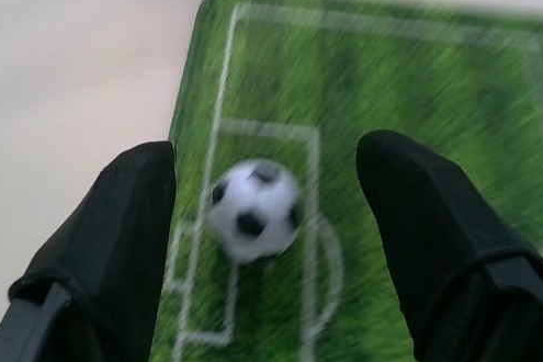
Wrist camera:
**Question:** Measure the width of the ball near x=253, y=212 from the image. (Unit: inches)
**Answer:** 0.8

